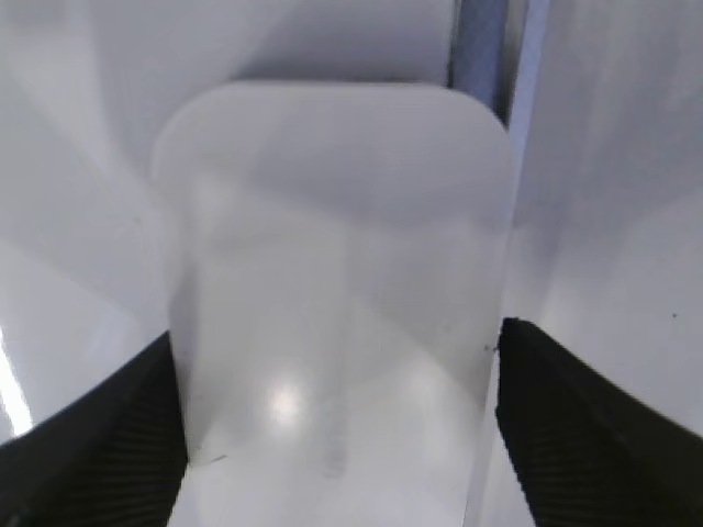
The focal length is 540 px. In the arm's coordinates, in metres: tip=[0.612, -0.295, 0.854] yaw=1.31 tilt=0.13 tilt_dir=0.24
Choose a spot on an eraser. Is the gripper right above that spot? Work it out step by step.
Eraser: at (331, 243)
Spot straight below the gripper: (348, 356)
Offset right in the picture ≈ -0.004 m
Offset up in the picture ≈ 0.035 m
Picture right, in the arm's axes = (cos(yaw), sin(yaw)) = (cos(1.31), sin(1.31)) = (0.258, 0.966)
Picture up, in the arm's axes = (-sin(yaw), cos(yaw)) = (-0.966, 0.258)
Move = offset right * picture right + offset up * picture up = -0.004 * (0.258, 0.966) + 0.035 * (-0.966, 0.258) = (-0.035, 0.005) m
Goal = tip + move = (0.612, -0.295) + (-0.035, 0.005) = (0.577, -0.290) m
Length of the move = sqrt((-0.035)^2 + 0.005^2) = 0.035 m
Lined up (within 0.02 m)? 0.035 >= 0.02, so no
